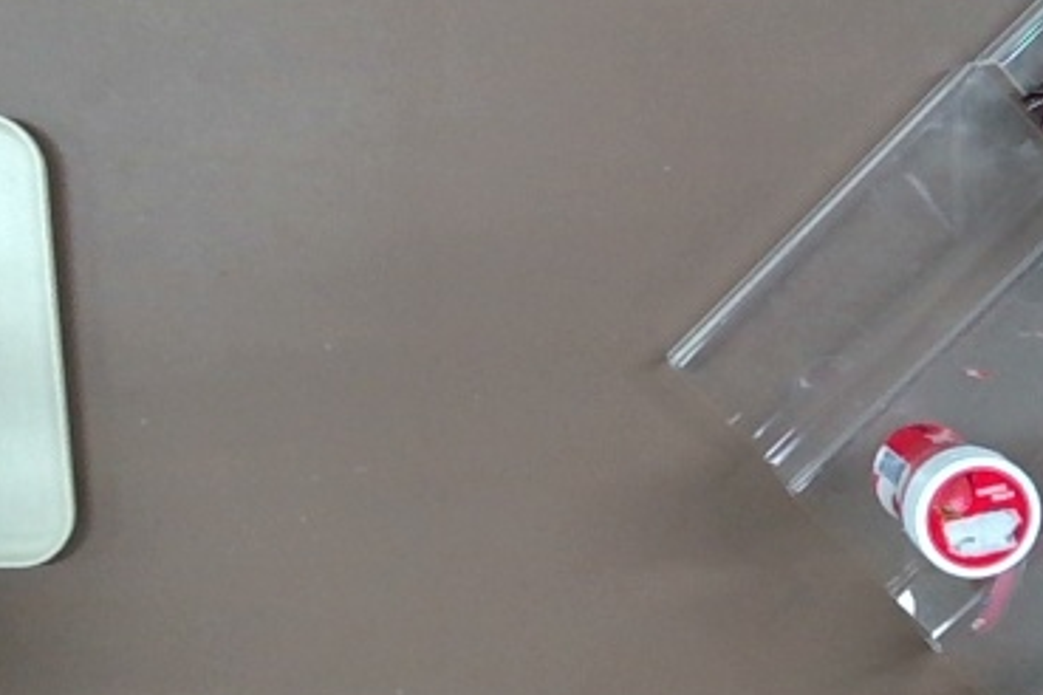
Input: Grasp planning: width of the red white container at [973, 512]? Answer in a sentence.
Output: That'd be about 1.8 in.
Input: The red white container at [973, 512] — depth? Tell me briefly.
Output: 16.7 in.
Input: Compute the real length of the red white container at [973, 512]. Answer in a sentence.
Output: That's around 2.9 in.
